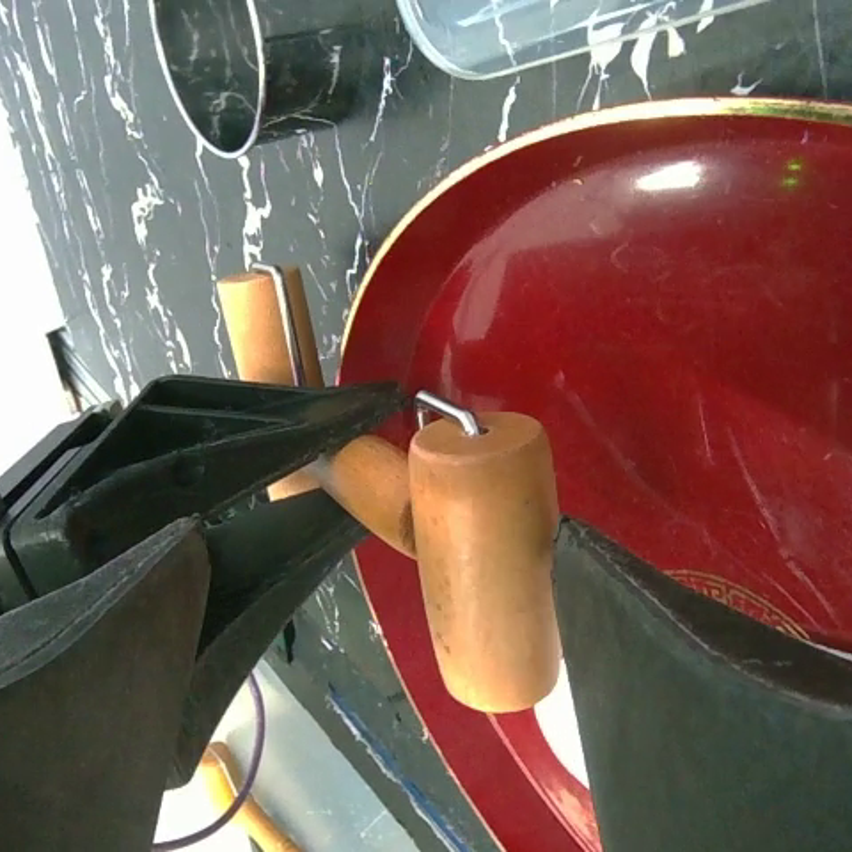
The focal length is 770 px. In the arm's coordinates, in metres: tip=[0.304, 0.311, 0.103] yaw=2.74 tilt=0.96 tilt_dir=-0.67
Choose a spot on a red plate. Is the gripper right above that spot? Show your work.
Red plate: at (792, 297)
Spot straight below the gripper: (635, 378)
Offset right in the picture ~ 0.030 m
Offset up in the picture ~ 0.035 m
Picture right, in the arm's axes = (cos(yaw), sin(yaw)) = (cos(2.74), sin(2.74)) = (-0.920, 0.391)
Picture up, in the arm's axes = (-sin(yaw), cos(yaw)) = (-0.391, -0.920)
Move = offset right * picture right + offset up * picture up = 0.030 * (-0.920, 0.391) + 0.035 * (-0.391, -0.920) = (-0.041, -0.020) m
New position = tip + move = (0.304, 0.311) + (-0.041, -0.020) = (0.263, 0.291) m
Distance to move = sqrt((-0.041)**2 + (-0.020)**2) = 0.046 m
Lined up (within 0.02 m)? 0.046 >= 0.02, so no
